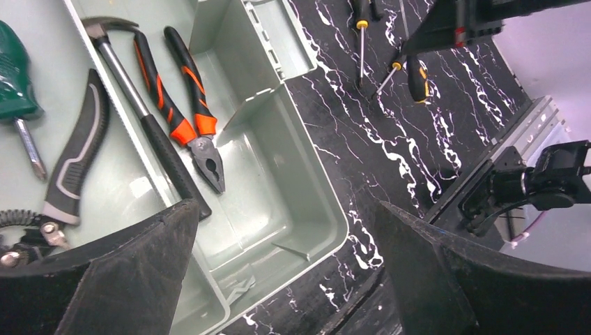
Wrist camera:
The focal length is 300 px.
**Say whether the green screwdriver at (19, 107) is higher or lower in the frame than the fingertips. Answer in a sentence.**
The green screwdriver at (19, 107) is higher in the frame.

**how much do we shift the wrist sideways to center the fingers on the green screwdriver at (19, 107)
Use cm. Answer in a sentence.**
The side-to-side move that centers the gripper on the green screwdriver at (19, 107) is 15.6 centimetres left.

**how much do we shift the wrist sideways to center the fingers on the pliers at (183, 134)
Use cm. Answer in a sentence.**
The side-to-side move that centers the gripper on the pliers at (183, 134) is 11.4 centimetres left.

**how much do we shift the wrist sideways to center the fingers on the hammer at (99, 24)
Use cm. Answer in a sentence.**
The side-to-side move that centers the gripper on the hammer at (99, 24) is 19.9 centimetres left.

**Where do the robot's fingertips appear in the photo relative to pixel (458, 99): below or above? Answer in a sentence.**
The robot's fingertips appear below pixel (458, 99) in the photo.

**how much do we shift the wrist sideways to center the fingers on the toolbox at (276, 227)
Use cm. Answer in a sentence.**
The side-to-side move that centers the gripper on the toolbox at (276, 227) is 1.4 centimetres left.

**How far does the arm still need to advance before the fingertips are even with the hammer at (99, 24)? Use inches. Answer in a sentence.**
The axial distance from the jaws to the hammer at (99, 24) is 9.4 inches.

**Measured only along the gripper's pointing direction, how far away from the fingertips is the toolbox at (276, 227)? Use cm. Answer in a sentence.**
The fingertips would come level with the toolbox at (276, 227) after a forward move of 10.2 centimetres.

